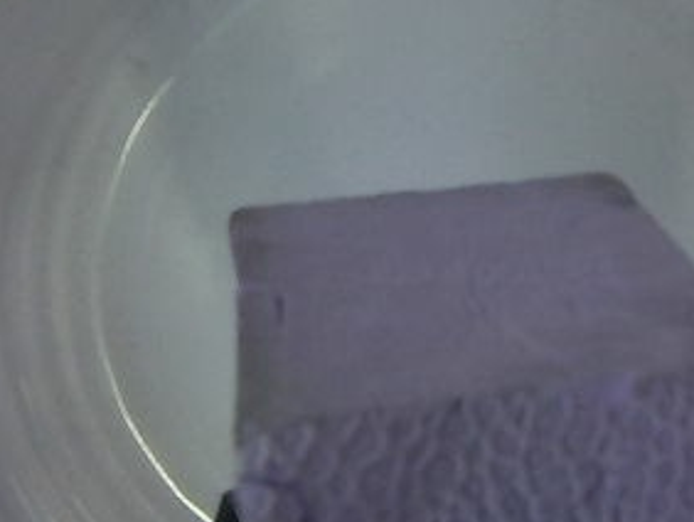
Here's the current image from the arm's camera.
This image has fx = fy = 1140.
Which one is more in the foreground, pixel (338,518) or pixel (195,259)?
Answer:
pixel (338,518)
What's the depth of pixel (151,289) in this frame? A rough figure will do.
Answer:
8 inches
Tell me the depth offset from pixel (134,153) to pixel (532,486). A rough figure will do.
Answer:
-3 inches
